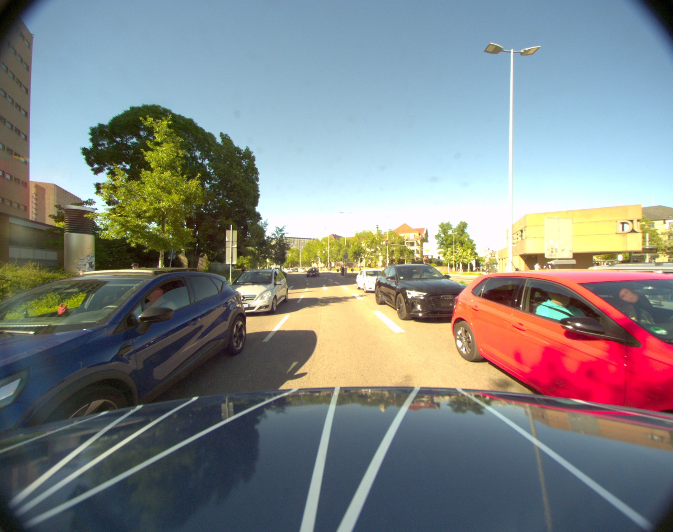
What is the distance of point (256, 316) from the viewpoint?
25.6ft

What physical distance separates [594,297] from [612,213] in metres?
35.1

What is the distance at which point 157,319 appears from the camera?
301 centimetres

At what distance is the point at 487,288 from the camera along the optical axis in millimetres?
3496

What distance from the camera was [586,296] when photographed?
2269 mm

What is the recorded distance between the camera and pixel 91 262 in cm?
1104

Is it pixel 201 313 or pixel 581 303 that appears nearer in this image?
pixel 581 303

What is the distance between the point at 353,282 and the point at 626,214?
28849mm

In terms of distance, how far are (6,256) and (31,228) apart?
3.51 m

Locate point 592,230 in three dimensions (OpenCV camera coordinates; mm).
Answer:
(27373, -4116, 25359)

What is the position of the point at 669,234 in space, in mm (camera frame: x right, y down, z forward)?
(101883, -10595, 72681)

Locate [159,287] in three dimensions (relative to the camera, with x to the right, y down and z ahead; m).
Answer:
(-2.22, 0.24, 2.95)

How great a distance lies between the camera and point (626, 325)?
8.40ft

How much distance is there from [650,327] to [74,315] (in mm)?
6806

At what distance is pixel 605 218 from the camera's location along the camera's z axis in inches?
981

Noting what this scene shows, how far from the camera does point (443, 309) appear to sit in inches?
235

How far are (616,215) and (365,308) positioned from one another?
32.4 meters

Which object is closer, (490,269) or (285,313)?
(285,313)

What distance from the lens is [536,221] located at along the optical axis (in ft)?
90.2

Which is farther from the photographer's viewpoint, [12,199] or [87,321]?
[12,199]

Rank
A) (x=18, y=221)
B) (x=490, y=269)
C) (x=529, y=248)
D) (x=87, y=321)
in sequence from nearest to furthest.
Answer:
1. (x=87, y=321)
2. (x=18, y=221)
3. (x=529, y=248)
4. (x=490, y=269)

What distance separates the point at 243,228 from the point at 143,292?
101ft

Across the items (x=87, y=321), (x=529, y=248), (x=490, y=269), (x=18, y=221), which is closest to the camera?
(x=87, y=321)
